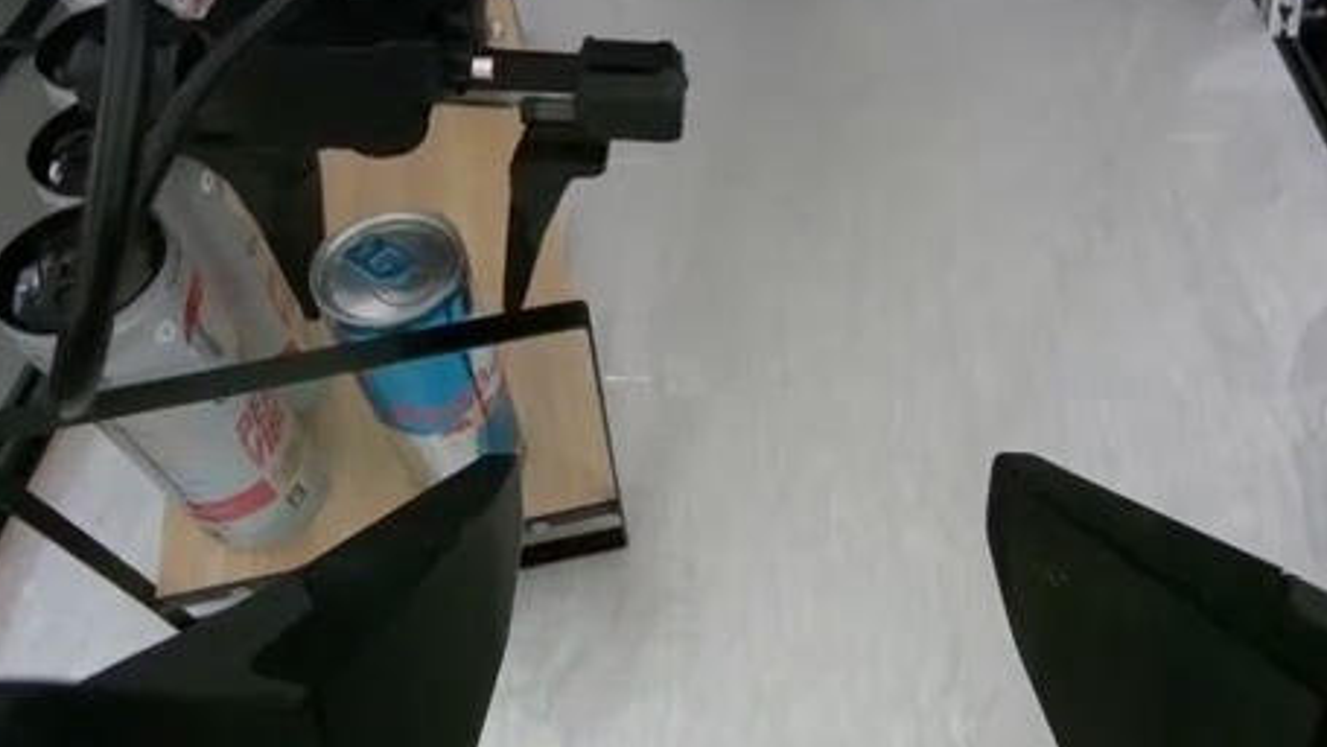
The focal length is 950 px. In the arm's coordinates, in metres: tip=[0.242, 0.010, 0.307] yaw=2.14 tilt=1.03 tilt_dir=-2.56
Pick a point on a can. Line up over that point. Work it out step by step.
Can: pixel (392, 275)
Where the gripper would land: below the picture
Error right in the picture ≈ -0.104 m
Error up in the picture ≈ 0.159 m
Picture right, in the arm's axes = (cos(yaw), sin(yaw)) = (cos(2.14), sin(2.14)) = (-0.539, 0.842)
Picture up, in the arm's axes = (-sin(yaw), cos(yaw)) = (-0.842, -0.539)
Move = error right × picture right + error up × picture up = -0.104 × (-0.539, 0.842) + 0.159 × (-0.842, -0.539) = (-0.078, -0.173) m
New position = tip + move = (0.242, 0.010) + (-0.078, -0.173) = (0.164, -0.163) m
Length of the move = √((-0.078)² + (-0.173)²) = 0.190 m
Lined up before moving (within 0.02 m)? 0.190 ≥ 0.02, so no
